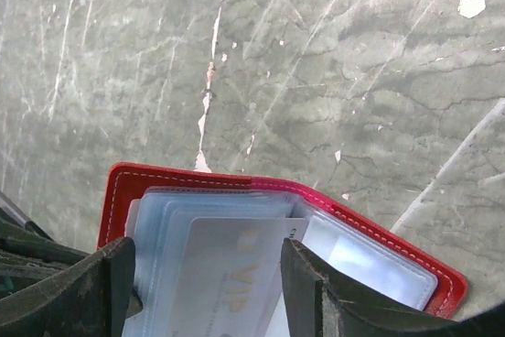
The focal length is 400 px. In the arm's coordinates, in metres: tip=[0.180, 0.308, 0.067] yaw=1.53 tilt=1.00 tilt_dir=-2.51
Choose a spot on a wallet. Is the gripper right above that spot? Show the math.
Wallet: at (208, 223)
Going straight down, the gripper lands at: (232, 242)
Gap right in the image ≈ -0.004 m
Gap up in the image ≈ 0.009 m
Image right, in the arm's axes = (cos(yaw), sin(yaw)) = (cos(1.53), sin(1.53)) = (0.041, 0.999)
Image up, in the arm's axes = (-sin(yaw), cos(yaw)) = (-0.999, 0.041)
Move = gap right × image right + gap up × image up = -0.004 × (0.041, 0.999) + 0.009 × (-0.999, 0.041) = (-0.009, -0.004) m
Target = tip + move = (0.180, 0.308) + (-0.009, -0.004) = (0.171, 0.304) m
Distance to move = √((-0.009)² + (-0.004)²) = 0.010 m
Lined up (within 0.02 m)? 0.010 < 0.02, so yes
